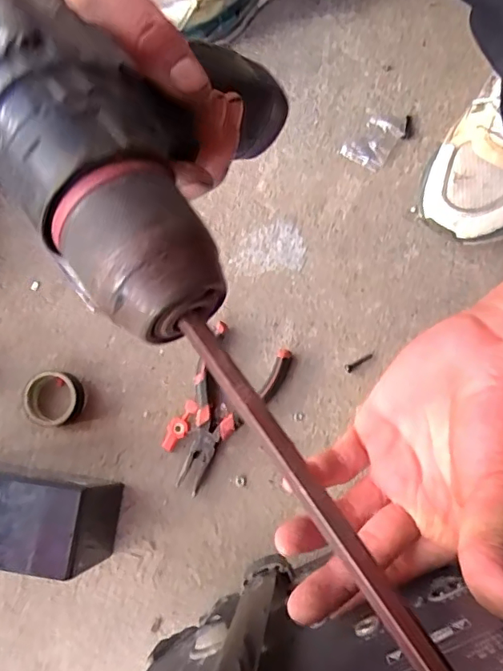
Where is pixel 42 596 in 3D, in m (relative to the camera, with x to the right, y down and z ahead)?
(-0.177, 0.222, 0.453)

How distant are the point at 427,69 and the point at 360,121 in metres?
0.080

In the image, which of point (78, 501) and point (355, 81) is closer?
point (78, 501)

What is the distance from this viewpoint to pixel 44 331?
1.650ft

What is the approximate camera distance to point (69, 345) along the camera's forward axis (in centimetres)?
50.0

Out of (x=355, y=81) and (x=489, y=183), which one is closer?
(x=489, y=183)

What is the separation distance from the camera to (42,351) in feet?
1.646

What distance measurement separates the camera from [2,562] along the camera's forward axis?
1.233 feet

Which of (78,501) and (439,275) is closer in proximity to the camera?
(78,501)

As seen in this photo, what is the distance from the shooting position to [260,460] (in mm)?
469

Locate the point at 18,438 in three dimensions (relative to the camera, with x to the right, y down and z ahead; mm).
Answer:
(-211, 93, 485)

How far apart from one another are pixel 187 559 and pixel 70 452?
0.141 metres

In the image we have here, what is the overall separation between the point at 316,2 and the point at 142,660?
62.5cm

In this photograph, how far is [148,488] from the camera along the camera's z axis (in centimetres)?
47.0

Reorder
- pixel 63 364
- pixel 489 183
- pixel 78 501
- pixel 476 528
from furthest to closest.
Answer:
pixel 63 364
pixel 489 183
pixel 78 501
pixel 476 528

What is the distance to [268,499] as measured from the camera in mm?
460

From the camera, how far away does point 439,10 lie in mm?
517

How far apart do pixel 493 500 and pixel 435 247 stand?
0.326m

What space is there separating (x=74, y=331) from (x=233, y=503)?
0.216m

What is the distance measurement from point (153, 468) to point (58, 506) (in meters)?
0.106

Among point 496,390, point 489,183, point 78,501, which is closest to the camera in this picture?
point 496,390

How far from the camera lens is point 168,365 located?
49.0cm

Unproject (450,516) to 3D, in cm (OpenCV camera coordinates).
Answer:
(9.1, 8.2, 24.4)
